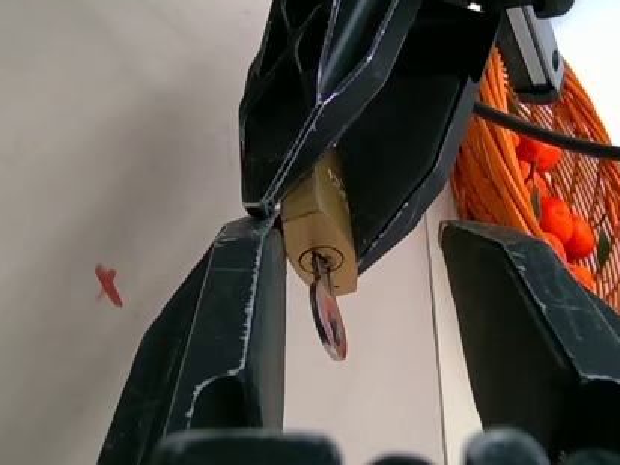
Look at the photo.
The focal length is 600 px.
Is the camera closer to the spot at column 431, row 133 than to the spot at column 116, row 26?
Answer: yes
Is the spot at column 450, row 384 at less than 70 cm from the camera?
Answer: yes
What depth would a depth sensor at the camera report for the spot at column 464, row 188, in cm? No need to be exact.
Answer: It's roughly 42 cm from the lens.
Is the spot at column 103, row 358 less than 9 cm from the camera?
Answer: no
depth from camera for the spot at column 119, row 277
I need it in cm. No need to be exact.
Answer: Looks like 20 cm.
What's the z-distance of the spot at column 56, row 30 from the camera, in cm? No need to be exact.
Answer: Around 21 cm.
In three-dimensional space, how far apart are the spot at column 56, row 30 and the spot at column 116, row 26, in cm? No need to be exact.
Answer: About 3 cm.
